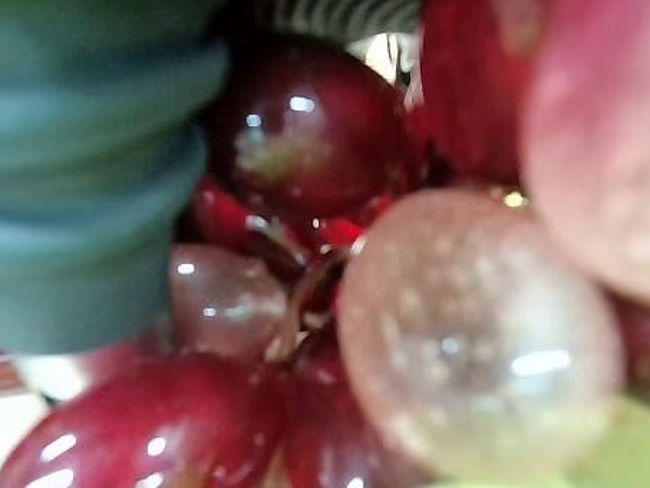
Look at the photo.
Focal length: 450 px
Query: Tell me the distance from the viewpoint to the surface at <389, 340>. Use centimeters. A rough figure will do.
Result: Maybe 5 centimeters.
Query: Tell me the distance from the viewpoint to the surface at <578, 129>. Use centimeters. A rough figure will do.
Result: Maybe 4 centimeters.
Query: Tell me the distance from the viewpoint to the surface at <72, 185>. Use centimeters. A rough figure will do.
Result: Maybe 3 centimeters.
Query: Tell me the distance from the viewpoint to the surface at <35, 414>. Use centimeters. A rough figure will do.
Result: Maybe 8 centimeters.
